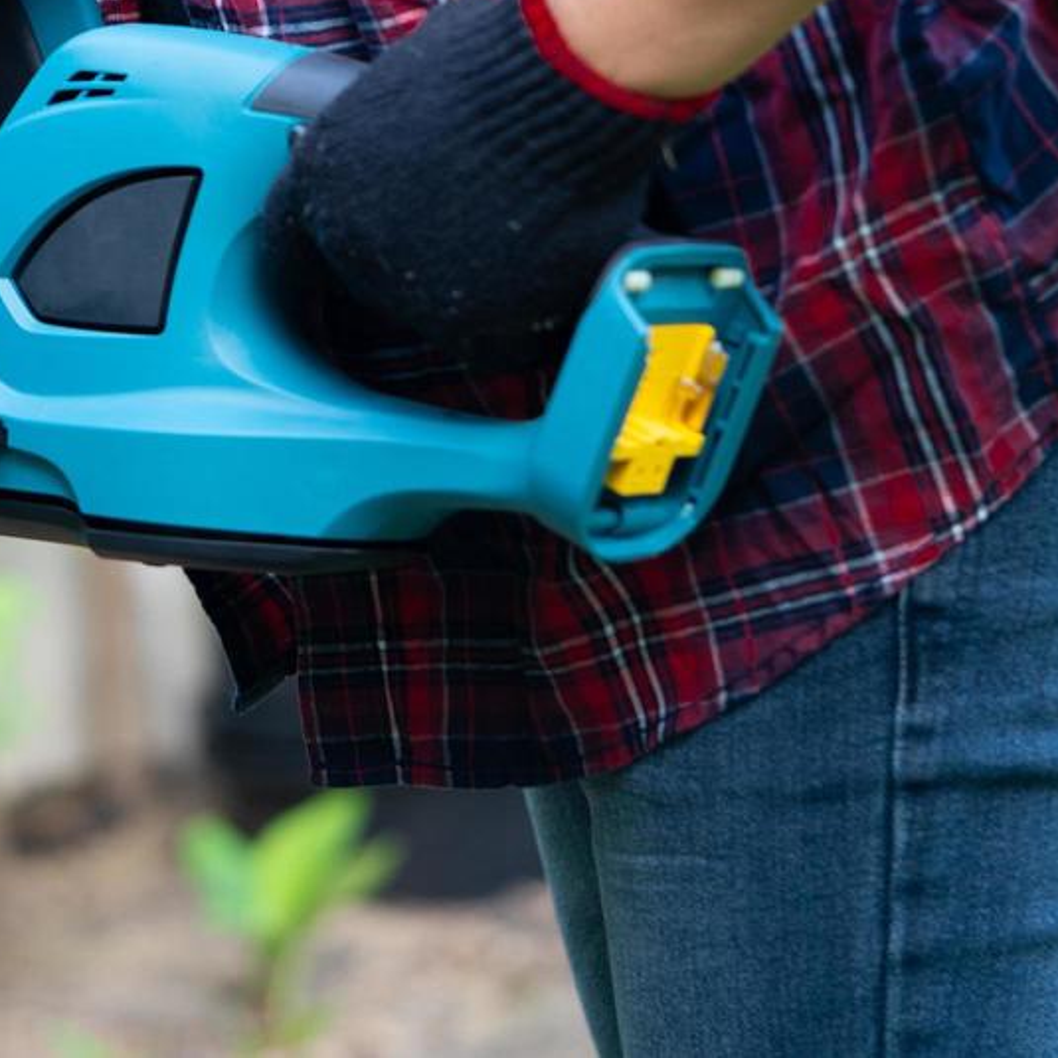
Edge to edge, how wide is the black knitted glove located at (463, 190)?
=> around 0.12 metres
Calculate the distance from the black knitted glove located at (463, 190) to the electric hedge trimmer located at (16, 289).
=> around 0.21 metres
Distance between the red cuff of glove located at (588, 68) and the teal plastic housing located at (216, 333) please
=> around 0.19 metres
